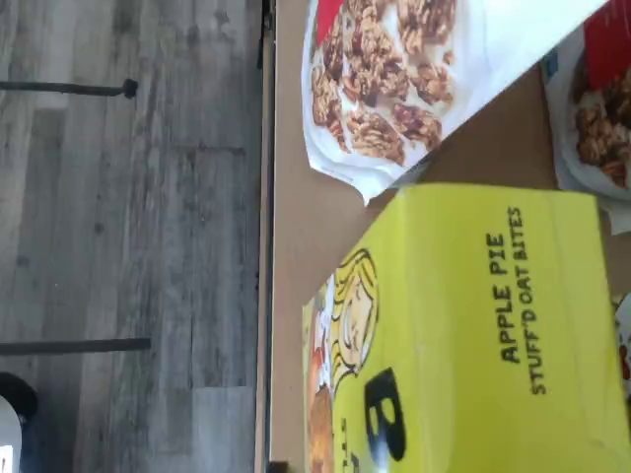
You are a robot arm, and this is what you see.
How much distance separates the camera from the granola bag at (414, 79)? Report lengths in centimetres. Answer in a sentence.
Measured from the camera, the granola bag at (414, 79) is 20.6 cm away.
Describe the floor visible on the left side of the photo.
It is a grey floor with a wood-plank look.
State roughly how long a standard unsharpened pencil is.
About 19 cm
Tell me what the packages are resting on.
The packages are resting on a brown surface.
Along the camera's viewing axis, how much farther is pixel (201, 315) than the green box at (473, 326)? Report lengths in centimetres. Answer in a sentence.
Pixel (201, 315) is farther from the camera than the green box at (473, 326) by 85.9 cm.
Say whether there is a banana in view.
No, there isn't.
